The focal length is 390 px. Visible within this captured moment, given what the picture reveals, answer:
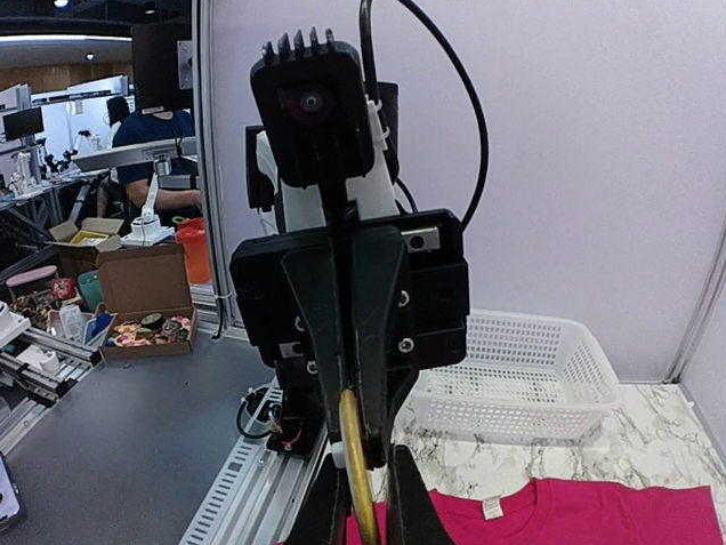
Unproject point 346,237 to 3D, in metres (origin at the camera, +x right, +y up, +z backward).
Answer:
(-0.006, 0.014, -0.153)

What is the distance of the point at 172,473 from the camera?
469 mm

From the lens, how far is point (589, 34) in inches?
19.25

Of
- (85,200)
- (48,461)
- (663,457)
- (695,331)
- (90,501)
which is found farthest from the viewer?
(85,200)

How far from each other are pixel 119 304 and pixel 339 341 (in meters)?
0.844

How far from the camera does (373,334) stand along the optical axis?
4.57 inches

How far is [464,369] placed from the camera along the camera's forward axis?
2.382 feet

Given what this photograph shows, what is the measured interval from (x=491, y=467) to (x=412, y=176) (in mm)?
482

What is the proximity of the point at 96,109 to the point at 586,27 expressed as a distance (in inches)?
153.38

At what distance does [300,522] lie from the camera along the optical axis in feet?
0.204

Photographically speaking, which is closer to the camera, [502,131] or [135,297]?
[502,131]

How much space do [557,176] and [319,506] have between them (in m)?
0.668

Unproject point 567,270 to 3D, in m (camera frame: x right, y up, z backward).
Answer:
(0.382, 0.004, -0.666)

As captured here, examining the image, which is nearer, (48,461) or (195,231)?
(48,461)

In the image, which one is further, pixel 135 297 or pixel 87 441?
pixel 135 297

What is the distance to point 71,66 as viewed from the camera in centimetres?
315.9

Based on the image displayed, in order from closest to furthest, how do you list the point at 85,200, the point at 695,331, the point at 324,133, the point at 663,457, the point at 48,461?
1. the point at 324,133
2. the point at 48,461
3. the point at 663,457
4. the point at 695,331
5. the point at 85,200

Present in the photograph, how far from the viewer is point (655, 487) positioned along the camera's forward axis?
0.423m

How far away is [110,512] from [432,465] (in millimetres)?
461

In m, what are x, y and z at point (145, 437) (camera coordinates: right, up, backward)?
(-0.343, -0.261, -0.521)

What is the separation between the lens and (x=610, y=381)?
0.518 m

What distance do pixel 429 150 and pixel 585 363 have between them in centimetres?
46.8

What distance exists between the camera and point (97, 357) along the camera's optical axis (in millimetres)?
664
